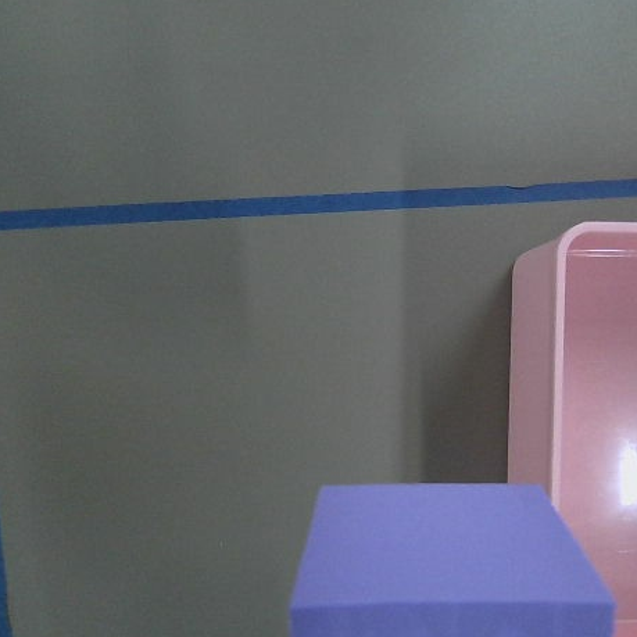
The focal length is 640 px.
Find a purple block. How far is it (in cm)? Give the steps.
Location: (412, 566)
Endpoints: (300, 566), (591, 566)
Size in the image = 591 - 300 = 291 px
Real size ≈ 5.4 cm
Distance = focal length · real size / size in the image = 640 · 5.4 / 291 = 11.9 cm
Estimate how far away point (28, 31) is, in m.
0.341
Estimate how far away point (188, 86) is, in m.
0.350
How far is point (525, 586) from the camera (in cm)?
11.4
